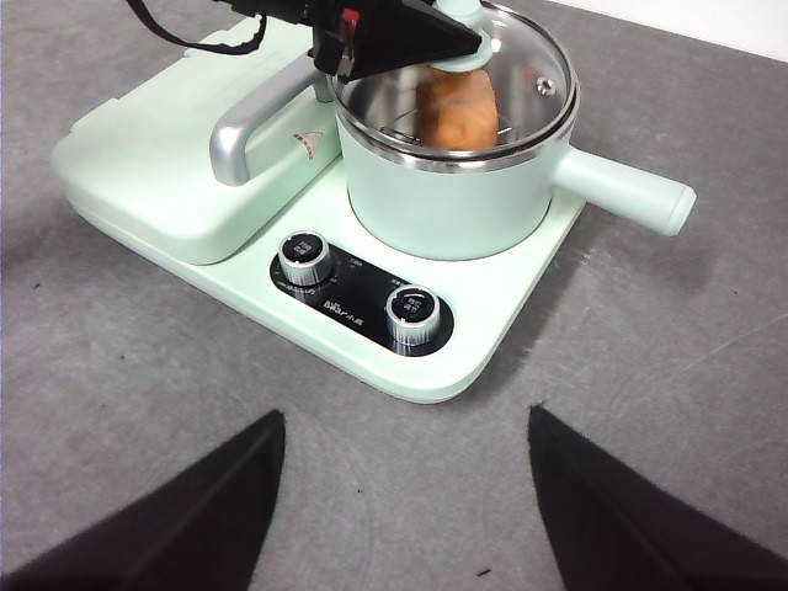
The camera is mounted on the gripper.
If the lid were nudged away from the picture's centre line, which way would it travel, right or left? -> Right
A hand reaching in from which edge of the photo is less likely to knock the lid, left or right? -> Left
